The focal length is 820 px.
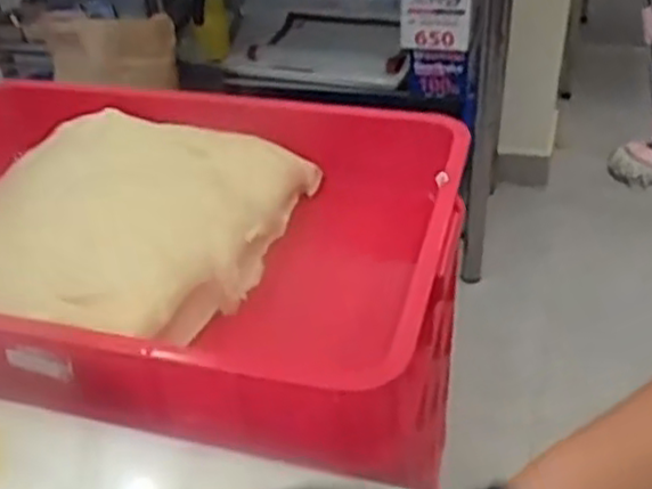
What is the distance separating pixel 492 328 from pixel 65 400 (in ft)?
4.526

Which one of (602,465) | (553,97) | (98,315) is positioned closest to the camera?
(602,465)

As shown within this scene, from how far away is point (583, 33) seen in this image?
259.8 centimetres

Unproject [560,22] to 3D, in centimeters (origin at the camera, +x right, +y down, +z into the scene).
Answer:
(62.0, -58.9, 221.9)

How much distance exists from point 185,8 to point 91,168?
153.3 cm

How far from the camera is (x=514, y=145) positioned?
2094mm

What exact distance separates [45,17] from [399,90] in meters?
0.887

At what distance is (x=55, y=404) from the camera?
66.7 centimetres

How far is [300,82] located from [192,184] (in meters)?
1.113

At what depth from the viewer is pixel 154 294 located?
757 mm

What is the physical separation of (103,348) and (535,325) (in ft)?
4.812

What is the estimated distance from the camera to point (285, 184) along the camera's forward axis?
90.1cm

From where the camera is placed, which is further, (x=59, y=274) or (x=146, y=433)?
(x=59, y=274)

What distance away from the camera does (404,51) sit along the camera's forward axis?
1760 mm

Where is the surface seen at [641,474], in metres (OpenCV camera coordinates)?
(0.137, 0.100, 0.366)

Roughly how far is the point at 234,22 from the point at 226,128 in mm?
1226

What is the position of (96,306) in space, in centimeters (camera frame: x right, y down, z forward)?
(-19.5, 5.2, 69.1)

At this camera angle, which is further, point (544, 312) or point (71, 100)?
point (544, 312)

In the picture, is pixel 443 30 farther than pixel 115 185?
Yes

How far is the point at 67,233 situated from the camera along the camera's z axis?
0.723 metres

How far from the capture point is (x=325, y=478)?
0.594 meters

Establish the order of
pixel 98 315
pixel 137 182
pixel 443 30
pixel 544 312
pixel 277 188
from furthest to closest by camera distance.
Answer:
1. pixel 544 312
2. pixel 443 30
3. pixel 277 188
4. pixel 137 182
5. pixel 98 315

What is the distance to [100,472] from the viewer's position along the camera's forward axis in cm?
58.1
